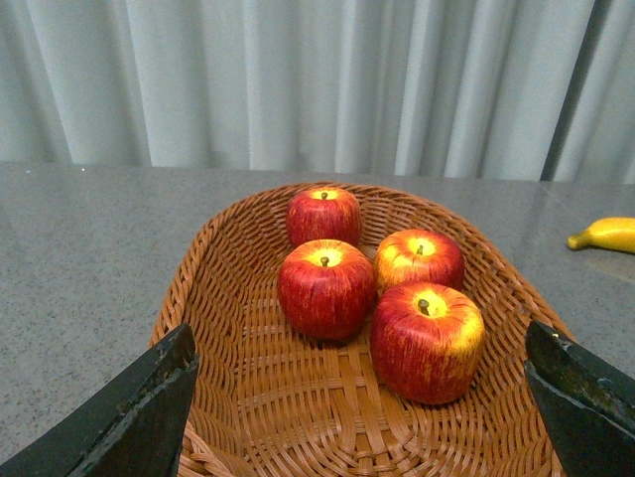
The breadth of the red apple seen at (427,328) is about 2.5 inches.
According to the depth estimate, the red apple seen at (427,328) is 8.7 inches from the camera.
